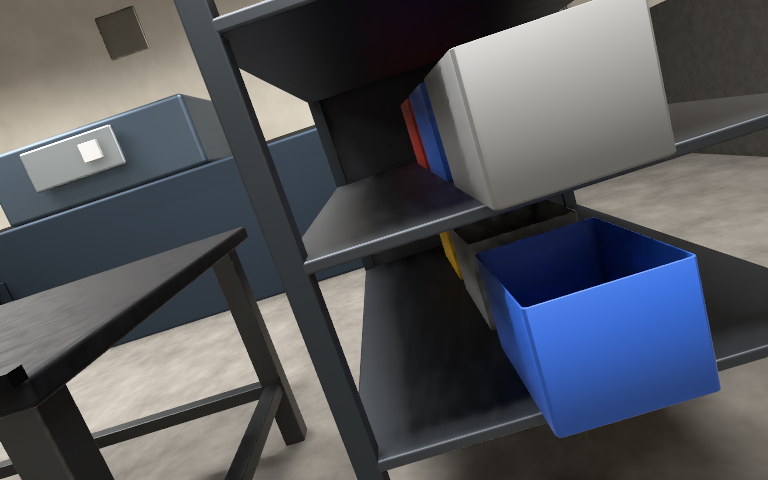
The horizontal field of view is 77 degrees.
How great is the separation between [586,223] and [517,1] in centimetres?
63.3

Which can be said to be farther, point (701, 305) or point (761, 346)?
point (761, 346)

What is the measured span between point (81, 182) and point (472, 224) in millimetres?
3768

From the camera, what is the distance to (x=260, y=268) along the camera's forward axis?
4.156 m

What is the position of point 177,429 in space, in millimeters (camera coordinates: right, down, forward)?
(-1009, 926, 2358)

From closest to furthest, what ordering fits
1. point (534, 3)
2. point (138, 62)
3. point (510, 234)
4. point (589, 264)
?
point (589, 264) < point (510, 234) < point (534, 3) < point (138, 62)

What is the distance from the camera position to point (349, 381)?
33.87 inches

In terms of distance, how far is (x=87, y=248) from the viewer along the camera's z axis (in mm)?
4089

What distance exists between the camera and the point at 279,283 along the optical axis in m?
4.188

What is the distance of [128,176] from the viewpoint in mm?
4019

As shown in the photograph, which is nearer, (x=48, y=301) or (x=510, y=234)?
(x=510, y=234)

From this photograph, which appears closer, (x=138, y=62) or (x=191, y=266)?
(x=191, y=266)

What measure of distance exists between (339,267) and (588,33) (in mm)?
3605

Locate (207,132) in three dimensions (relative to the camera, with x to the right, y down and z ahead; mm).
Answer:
(-1545, -941, 4226)

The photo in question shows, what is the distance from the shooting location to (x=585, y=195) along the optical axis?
13.677 ft

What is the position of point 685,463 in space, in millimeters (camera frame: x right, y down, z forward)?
(781, 579, 1250)

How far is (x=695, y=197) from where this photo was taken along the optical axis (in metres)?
3.212

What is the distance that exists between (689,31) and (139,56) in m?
5.175

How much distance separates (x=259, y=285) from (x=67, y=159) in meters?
1.833

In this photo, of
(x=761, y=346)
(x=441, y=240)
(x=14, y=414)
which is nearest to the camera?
(x=14, y=414)

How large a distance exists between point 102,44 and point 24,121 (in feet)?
3.944

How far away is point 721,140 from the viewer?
0.779 meters

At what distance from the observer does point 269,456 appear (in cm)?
188.3
